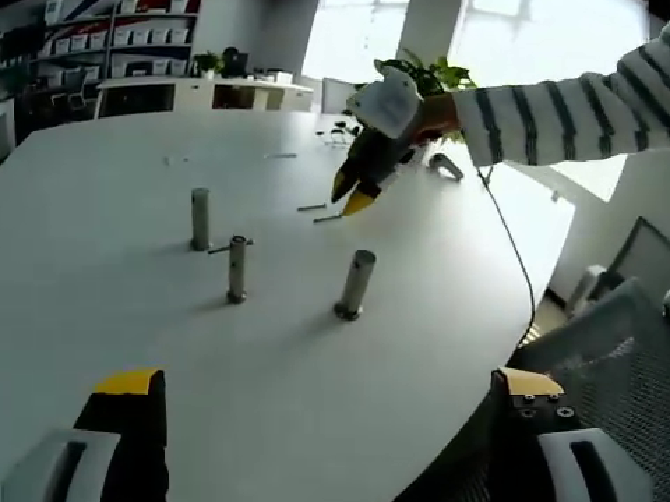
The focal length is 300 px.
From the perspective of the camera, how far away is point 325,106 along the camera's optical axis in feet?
5.318

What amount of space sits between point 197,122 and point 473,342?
900 mm

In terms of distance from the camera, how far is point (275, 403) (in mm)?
184

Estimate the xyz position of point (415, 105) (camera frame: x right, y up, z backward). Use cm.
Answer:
(8.8, 15.6, -28.4)

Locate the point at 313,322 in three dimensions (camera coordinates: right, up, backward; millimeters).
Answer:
(-19, -64, -257)

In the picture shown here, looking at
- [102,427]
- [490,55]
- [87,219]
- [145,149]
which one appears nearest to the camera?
[102,427]

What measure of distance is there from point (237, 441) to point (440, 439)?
0.146 meters

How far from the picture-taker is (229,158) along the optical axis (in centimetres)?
55.2

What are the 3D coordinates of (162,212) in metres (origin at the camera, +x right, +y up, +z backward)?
(-0.225, 0.050, -0.339)

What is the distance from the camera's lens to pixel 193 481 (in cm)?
12.0

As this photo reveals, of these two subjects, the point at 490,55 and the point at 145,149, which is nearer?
the point at 145,149

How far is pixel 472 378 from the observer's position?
0.779 ft

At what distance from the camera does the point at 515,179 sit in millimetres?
1319

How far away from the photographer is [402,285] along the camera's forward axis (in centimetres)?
33.5

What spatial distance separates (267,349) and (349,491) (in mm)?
127

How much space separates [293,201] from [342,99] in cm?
148.3

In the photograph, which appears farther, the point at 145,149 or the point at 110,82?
the point at 110,82

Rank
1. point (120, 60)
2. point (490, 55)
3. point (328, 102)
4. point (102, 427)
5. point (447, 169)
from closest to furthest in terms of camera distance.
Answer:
1. point (102, 427)
2. point (447, 169)
3. point (328, 102)
4. point (490, 55)
5. point (120, 60)

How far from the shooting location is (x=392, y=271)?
0.352 m

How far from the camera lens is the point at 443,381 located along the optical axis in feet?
0.756

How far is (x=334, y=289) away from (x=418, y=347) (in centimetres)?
10.3

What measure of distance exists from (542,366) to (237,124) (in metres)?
0.927

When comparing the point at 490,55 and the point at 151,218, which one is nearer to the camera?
the point at 151,218
